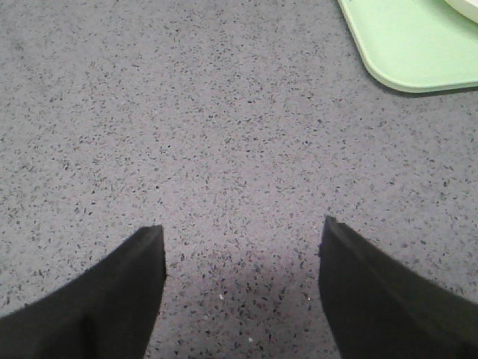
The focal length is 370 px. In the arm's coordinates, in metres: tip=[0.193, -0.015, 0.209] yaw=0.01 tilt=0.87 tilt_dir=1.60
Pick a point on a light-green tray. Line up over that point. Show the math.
Light-green tray: at (417, 45)
Spot straight below the gripper: (234, 312)
Error right in the picture ≈ 0.143 m
Error up in the picture ≈ 0.206 m
Picture right, in the arm's axes = (cos(yaw), sin(yaw)) = (cos(0.01), sin(0.01)) = (1.000, 0.010)
Picture up, in the arm's axes = (-sin(yaw), cos(yaw)) = (-0.010, 1.000)
Move = error right × picture right + error up × picture up = 0.143 × (1.000, 0.010) + 0.206 × (-0.010, 1.000) = (0.141, 0.207) m
New position = tip + move = (0.193, -0.015) + (0.141, 0.207) = (0.334, 0.192) m
Distance to move = √(0.141² + 0.207²) = 0.250 m
Lined up before the move (within 0.02 m)? 0.250 ≥ 0.02, so no
